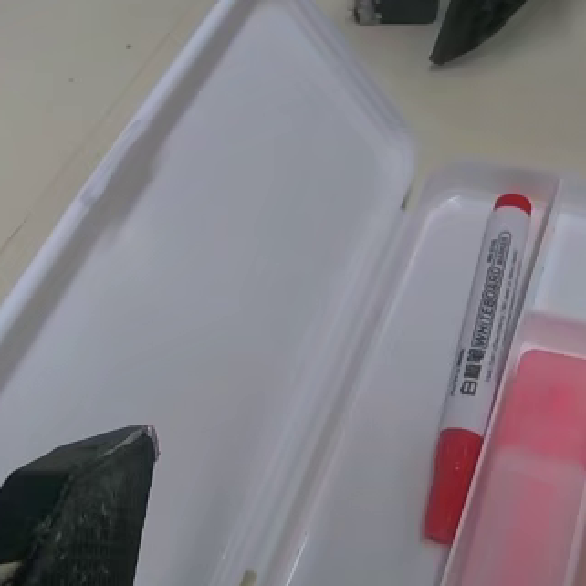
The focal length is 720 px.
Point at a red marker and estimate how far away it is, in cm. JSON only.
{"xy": [488, 320], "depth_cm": 22.6}
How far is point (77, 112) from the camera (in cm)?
33.9
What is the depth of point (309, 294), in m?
0.23
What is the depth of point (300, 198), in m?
0.23
